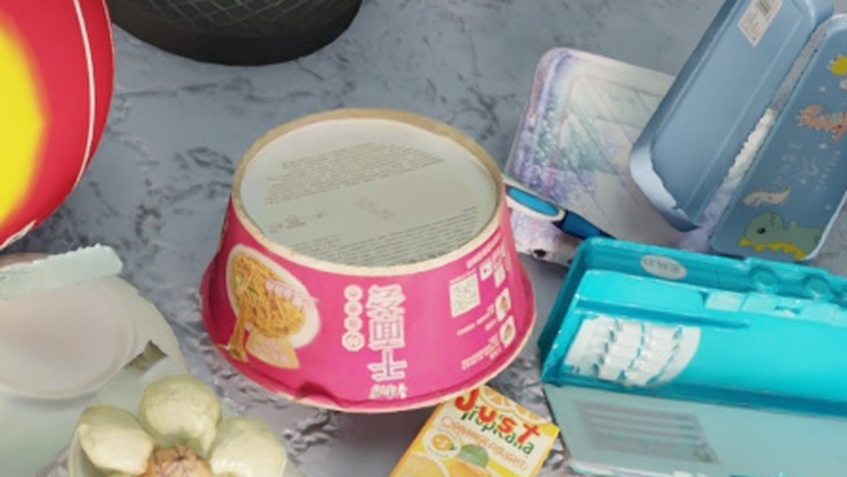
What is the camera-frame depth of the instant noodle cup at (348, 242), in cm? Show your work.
Opposite edges: (199, 290), (533, 288)
Real size across the line of sight ≈ 17.2 cm
Size in the image = √((533 - 199)² + (290 - 288)²) = 334 px
Focal length ≈ 1740 px
Depth = focal length × real size / size in the image = 1740 × 17.2 / 334 = 89.6 cm
